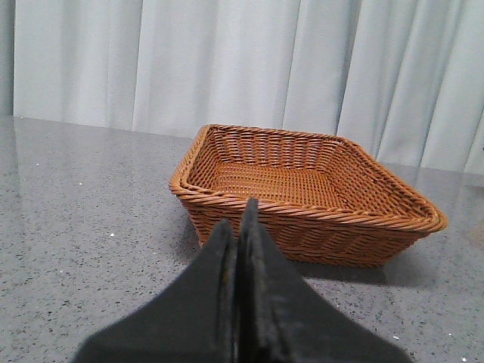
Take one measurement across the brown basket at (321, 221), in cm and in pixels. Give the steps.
Physical size ≈ 24.0 cm
Edge pixels: (170, 181), (441, 212)
Size in the image = sqrt((441 - 170)^2 + (212 - 181)^2) = 273 px
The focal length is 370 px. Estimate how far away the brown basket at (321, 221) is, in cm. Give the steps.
Distance = focal length * physical size / size in the image = 370 * 24.0 / 273 = 32.5 cm
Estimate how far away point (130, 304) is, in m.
0.265
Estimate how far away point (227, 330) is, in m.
0.071
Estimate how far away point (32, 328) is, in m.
0.233
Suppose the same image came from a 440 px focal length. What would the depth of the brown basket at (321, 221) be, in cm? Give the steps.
Distance = focal length * physical size / size in the image = 440 * 24.0 / 273 = 38.7 cm
